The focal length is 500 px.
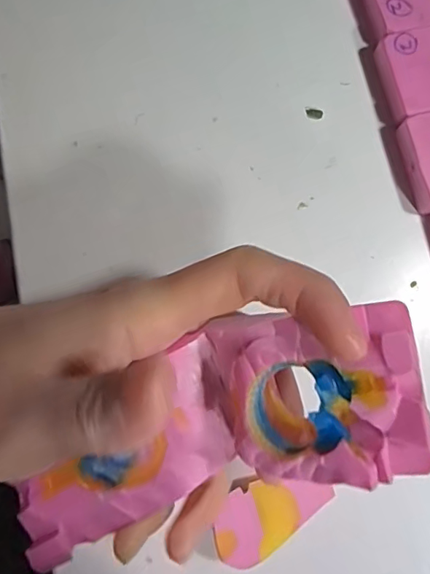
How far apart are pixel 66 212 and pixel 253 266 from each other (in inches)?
4.60

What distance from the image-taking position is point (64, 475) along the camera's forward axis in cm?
17.6

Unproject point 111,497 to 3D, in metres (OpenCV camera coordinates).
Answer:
(-0.031, 0.063, 0.178)

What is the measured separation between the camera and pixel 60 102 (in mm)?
241

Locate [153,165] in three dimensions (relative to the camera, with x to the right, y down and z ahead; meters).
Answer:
(-0.029, -0.059, 0.233)

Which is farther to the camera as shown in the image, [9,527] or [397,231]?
[9,527]

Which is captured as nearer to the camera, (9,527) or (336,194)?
(336,194)

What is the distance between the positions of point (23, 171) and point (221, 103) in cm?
9.8

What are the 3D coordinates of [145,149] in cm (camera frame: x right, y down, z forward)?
(-3.3, -6.6, 23.4)

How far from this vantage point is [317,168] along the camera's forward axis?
23.0 cm

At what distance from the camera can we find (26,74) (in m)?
0.242

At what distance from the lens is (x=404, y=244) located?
0.743 ft

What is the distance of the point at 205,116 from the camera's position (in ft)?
0.772

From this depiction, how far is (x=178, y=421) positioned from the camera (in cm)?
17.5

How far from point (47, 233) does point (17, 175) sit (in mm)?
35

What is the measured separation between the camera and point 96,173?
233 millimetres

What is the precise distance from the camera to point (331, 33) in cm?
23.4

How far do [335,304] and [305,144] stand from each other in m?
0.122

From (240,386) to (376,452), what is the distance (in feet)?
0.136

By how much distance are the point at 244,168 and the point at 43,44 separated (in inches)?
4.83
